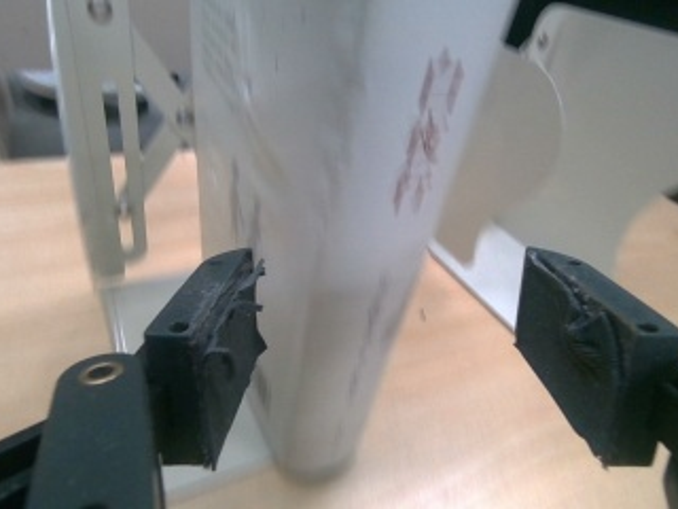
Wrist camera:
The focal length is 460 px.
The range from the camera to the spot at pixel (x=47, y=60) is 119 centimeters.
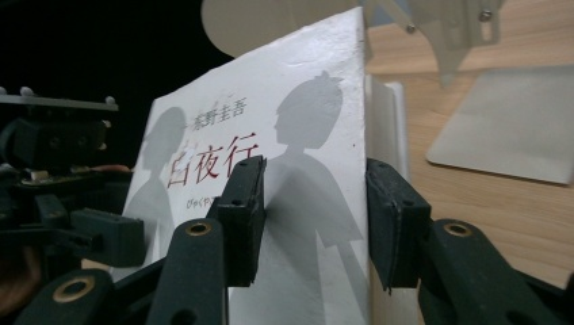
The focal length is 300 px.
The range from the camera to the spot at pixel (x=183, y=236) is 6 centimeters.
